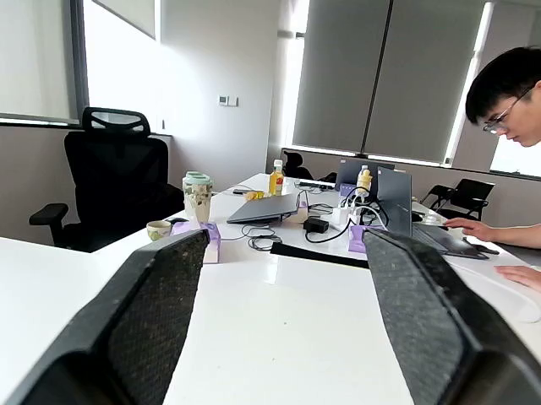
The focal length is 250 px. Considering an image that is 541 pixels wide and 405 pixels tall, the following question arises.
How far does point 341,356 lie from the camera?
0.361 m

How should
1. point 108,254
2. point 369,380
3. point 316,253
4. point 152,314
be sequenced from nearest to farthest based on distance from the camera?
point 152,314 → point 369,380 → point 108,254 → point 316,253

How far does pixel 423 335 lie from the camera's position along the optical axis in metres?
0.060

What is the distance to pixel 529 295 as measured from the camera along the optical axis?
1.998ft

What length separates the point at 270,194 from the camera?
1172 millimetres

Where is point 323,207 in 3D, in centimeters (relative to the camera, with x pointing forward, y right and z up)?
(120.3, 20.5, 5.2)

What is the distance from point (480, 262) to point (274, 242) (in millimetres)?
630

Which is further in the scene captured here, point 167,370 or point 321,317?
point 321,317

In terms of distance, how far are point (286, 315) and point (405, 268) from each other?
0.393 m

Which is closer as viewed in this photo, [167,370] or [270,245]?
[167,370]

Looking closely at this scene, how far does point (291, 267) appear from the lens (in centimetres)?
59.7

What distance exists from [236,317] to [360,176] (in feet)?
3.936

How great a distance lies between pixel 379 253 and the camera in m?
0.084

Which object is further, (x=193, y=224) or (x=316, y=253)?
(x=316, y=253)

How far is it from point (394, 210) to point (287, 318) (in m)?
0.653

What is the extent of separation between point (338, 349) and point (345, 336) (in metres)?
0.033

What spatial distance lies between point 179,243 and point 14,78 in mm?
1836

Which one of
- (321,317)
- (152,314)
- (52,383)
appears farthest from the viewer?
(321,317)

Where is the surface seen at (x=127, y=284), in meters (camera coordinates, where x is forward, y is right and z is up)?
(0.059, -0.035, -0.015)

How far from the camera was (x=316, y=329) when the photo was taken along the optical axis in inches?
16.06

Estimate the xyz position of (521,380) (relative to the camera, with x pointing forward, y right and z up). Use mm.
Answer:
(41, 39, -26)

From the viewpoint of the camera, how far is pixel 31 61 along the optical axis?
1289mm

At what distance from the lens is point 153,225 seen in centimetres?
63.3
